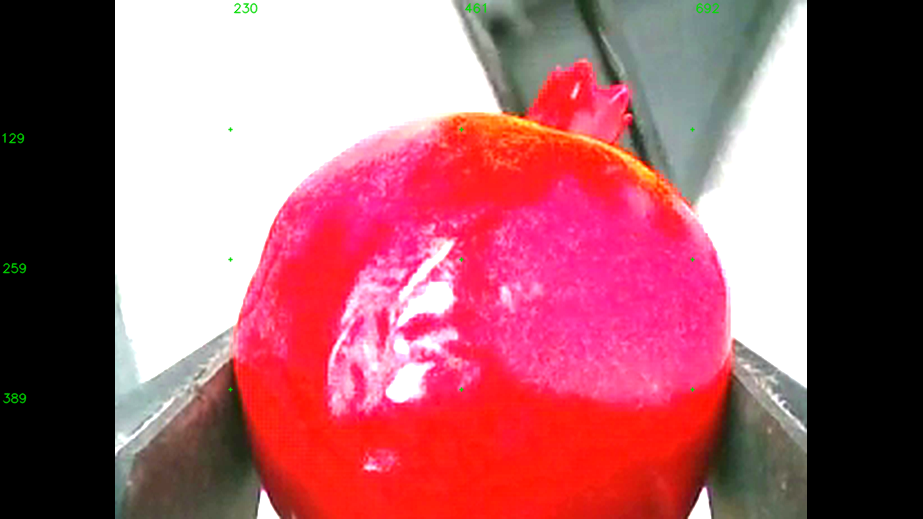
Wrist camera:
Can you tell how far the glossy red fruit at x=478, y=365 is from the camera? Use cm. 9.9
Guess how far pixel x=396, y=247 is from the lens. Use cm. 10.5
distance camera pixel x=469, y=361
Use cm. 9.9
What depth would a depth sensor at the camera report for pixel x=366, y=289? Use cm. 10.4
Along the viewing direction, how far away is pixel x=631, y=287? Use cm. 10.9
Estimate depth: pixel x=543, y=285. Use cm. 10.3
